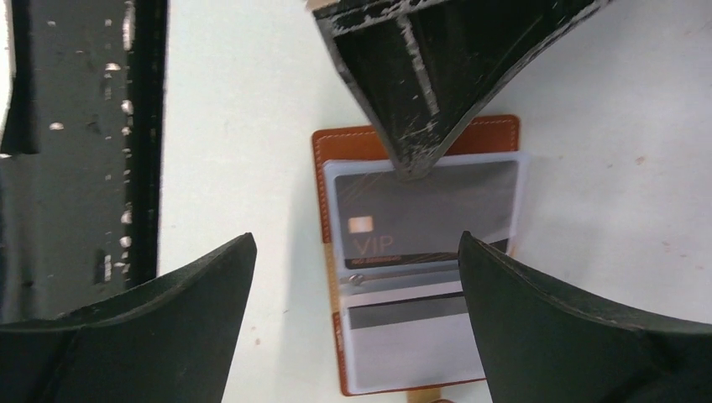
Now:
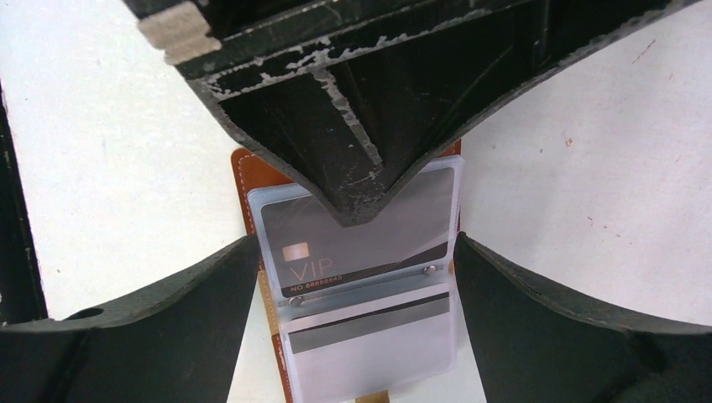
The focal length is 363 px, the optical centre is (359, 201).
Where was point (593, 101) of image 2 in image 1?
[667, 120]
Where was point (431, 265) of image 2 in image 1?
hidden
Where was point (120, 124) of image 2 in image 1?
[241, 108]
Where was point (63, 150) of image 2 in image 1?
[196, 126]
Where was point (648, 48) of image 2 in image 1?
out of view
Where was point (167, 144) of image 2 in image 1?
[273, 128]
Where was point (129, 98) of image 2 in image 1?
[251, 88]
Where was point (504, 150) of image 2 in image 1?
[570, 162]
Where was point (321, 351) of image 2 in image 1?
[380, 335]
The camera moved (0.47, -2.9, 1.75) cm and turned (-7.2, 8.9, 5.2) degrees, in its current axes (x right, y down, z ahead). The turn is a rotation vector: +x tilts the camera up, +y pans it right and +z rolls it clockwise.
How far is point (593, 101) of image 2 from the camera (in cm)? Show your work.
Same point in image 1: (667, 120)
Lens distortion: small
Without the rotation = (667, 120) rotated by (7.2, -8.9, -5.2) degrees = (581, 58)
Shift in y = 58 − 101 = -43 px
Pixels from centre = 58 − 201 = -143 px
Depth = (focal length × move down − pixels from centre × move ahead) ÷ shift = (363 × (-2.9) − (-143) × 1.75) ÷ (-43) = (-1052.7 − (-250.25)) ÷ (-43) = -802.45 ÷ (-43) = 18.7 cm
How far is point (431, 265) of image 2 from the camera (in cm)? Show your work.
Same point in image 1: hidden, so can't triangulate
Depth by eye ≈ 18.6 cm
